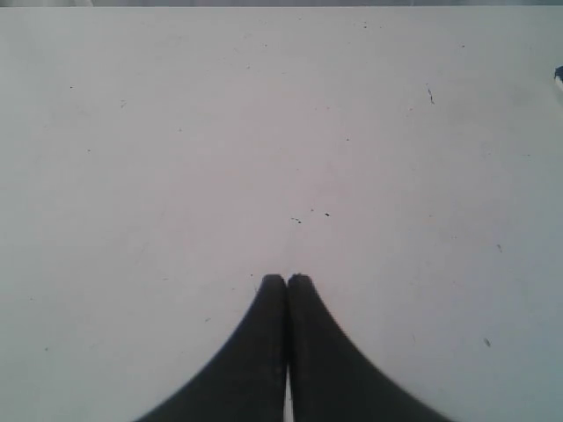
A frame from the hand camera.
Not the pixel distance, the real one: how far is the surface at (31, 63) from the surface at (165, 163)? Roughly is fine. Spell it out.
three hundred millimetres
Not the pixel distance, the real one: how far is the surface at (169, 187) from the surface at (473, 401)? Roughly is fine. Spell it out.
two hundred sixty-five millimetres
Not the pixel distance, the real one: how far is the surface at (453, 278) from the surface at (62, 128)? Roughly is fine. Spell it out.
three hundred eighty-eight millimetres
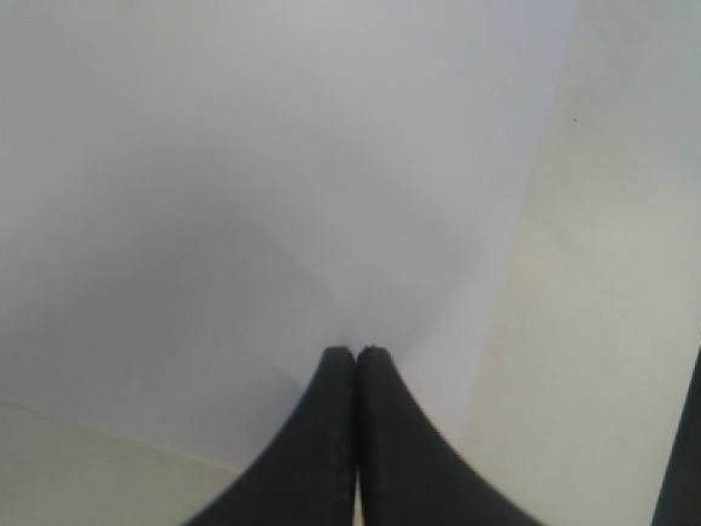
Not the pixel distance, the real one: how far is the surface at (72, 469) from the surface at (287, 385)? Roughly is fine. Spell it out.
forty-two millimetres
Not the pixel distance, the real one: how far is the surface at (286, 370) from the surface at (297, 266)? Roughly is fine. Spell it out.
twenty-two millimetres
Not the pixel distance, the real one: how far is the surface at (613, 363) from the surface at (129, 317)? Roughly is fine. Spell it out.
one hundred forty-six millimetres
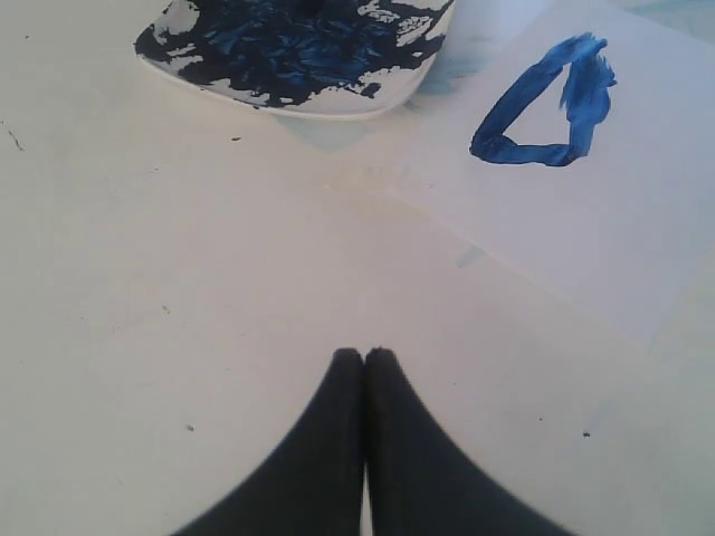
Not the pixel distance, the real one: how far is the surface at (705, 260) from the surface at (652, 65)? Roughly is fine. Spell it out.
one hundred ninety-three millimetres
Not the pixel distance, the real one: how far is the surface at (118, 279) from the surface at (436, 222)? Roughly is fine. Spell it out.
two hundred twelve millimetres
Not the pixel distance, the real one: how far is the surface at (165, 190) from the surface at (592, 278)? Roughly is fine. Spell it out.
two hundred ninety-six millimetres
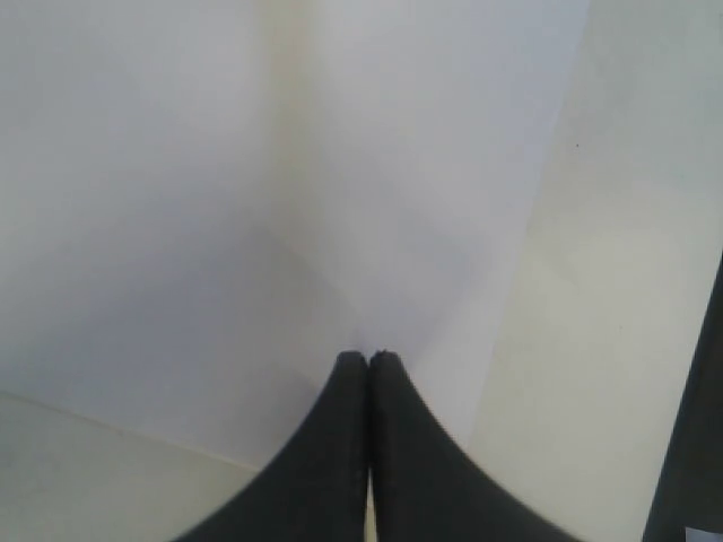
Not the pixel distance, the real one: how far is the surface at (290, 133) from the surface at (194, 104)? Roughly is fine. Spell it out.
twenty-two millimetres
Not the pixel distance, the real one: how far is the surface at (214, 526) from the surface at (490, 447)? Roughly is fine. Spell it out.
one hundred nine millimetres
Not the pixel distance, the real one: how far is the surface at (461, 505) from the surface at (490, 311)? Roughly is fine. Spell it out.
ninety-seven millimetres
